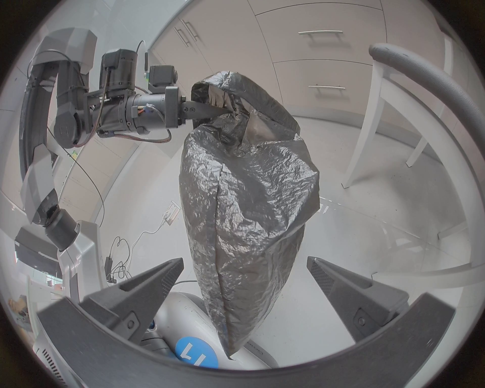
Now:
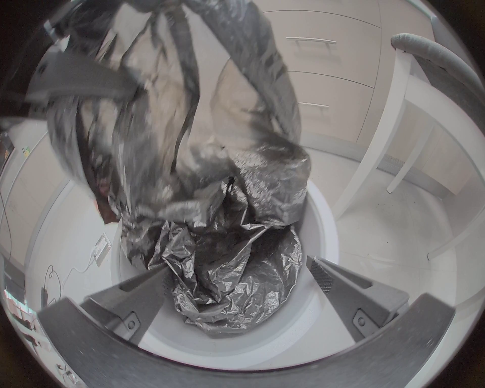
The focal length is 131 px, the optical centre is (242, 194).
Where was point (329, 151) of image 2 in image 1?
[353, 125]
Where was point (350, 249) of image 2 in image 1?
[359, 209]
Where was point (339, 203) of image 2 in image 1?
[348, 171]
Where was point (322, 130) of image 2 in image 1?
[343, 108]
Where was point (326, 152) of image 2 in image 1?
[351, 125]
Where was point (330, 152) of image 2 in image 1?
[355, 126]
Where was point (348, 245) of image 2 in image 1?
[357, 206]
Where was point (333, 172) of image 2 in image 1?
[354, 145]
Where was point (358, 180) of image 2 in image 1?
[357, 154]
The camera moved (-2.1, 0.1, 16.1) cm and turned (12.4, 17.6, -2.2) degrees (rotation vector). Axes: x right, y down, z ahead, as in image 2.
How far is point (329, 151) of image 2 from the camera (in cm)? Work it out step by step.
Match in image 1: (353, 125)
Lens distortion: too large to triangulate
Depth by eye ≈ 52.8 cm
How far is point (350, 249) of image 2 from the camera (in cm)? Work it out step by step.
Match in image 1: (359, 209)
Lens distortion: too large to triangulate
Depth by eye ≈ 27.9 cm
